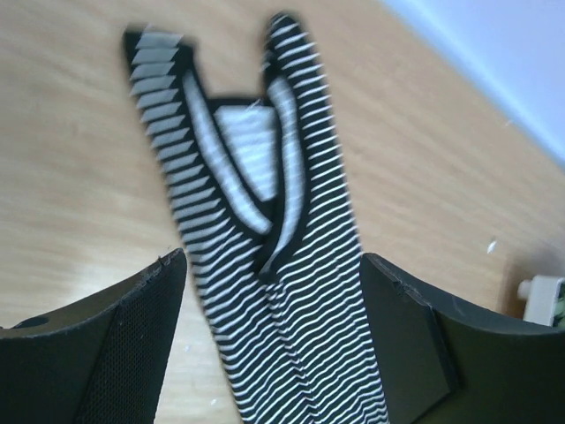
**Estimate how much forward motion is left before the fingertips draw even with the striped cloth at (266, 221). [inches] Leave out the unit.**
4.6

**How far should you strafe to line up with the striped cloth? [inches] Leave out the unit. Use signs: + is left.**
+0.4

